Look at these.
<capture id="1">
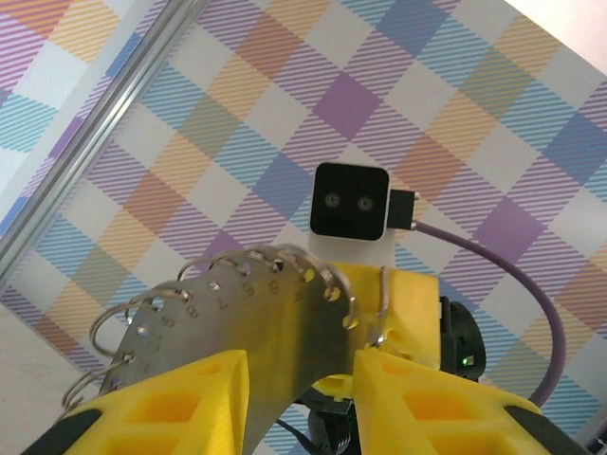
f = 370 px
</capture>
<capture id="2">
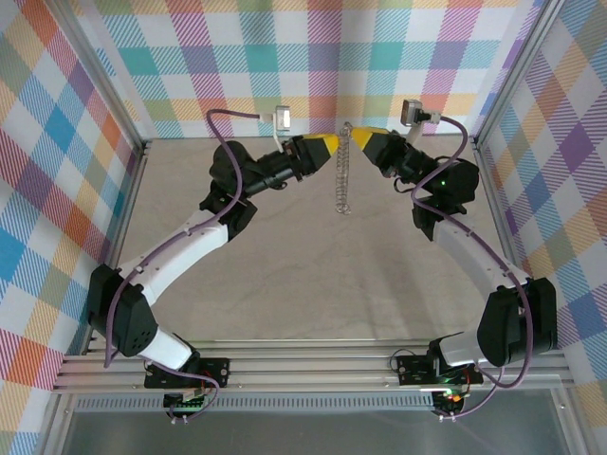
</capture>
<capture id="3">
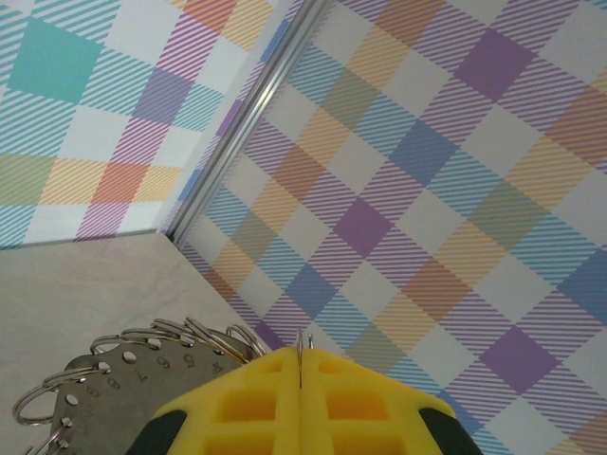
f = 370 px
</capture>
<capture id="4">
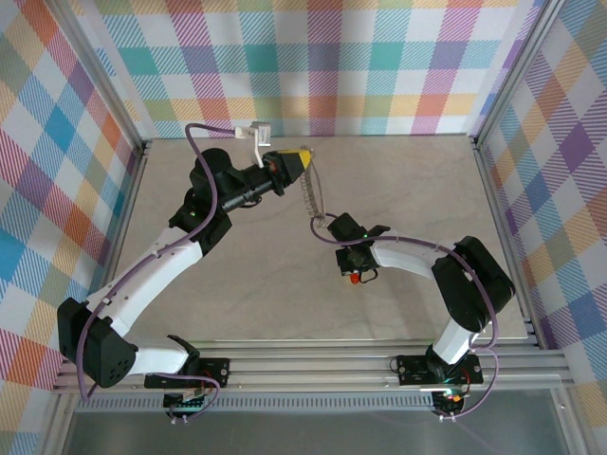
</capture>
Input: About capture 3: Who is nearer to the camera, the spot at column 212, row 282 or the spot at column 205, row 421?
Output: The spot at column 205, row 421.
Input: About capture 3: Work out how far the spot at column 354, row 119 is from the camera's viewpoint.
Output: 0.712 metres.
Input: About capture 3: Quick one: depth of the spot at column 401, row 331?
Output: 0.708 metres.
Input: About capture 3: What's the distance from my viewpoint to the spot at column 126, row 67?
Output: 0.522 metres.
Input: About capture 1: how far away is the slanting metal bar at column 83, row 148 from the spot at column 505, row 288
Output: 0.784 metres.
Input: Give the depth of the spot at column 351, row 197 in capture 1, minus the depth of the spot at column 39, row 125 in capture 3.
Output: -0.282 metres.
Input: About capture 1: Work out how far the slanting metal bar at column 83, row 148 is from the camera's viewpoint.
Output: 0.666 metres.
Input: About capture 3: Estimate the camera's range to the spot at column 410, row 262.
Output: 0.691 metres.
